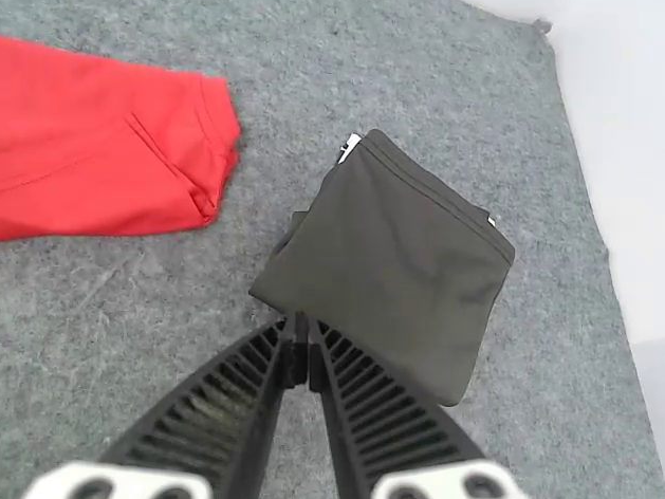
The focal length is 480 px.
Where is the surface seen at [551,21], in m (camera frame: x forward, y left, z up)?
(0.594, -0.274, 0.286)

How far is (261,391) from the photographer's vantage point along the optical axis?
0.10m

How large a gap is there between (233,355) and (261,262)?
0.23 meters

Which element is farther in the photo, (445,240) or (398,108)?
(398,108)

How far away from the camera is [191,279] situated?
0.32 metres

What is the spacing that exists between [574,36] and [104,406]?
62.5 cm

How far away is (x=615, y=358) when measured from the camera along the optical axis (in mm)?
465

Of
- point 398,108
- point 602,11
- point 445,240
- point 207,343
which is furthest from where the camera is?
point 602,11

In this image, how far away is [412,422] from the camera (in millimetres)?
90

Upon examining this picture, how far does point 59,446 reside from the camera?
256mm

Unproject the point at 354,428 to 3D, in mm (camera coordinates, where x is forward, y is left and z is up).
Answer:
(91, -4, -34)

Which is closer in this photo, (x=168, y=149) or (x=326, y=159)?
(x=168, y=149)

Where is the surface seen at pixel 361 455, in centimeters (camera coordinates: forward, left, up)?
(8.4, -0.5, -3.6)

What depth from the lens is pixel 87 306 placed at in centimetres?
28.4

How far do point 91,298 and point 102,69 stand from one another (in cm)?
15.2

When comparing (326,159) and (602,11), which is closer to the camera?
(326,159)

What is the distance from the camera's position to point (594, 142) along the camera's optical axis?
1.771 feet

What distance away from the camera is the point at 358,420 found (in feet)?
0.30

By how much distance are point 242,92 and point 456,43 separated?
10.79 inches

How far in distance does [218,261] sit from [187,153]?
0.07m

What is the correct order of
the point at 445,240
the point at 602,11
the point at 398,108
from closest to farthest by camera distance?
the point at 445,240, the point at 398,108, the point at 602,11

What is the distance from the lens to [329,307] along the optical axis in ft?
1.01

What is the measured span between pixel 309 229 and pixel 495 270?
0.483 ft
